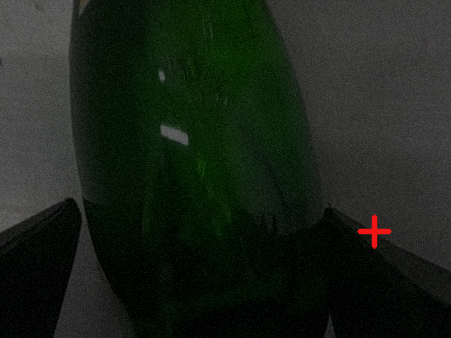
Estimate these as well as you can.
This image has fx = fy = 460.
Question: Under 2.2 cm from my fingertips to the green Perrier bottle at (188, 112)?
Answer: No.

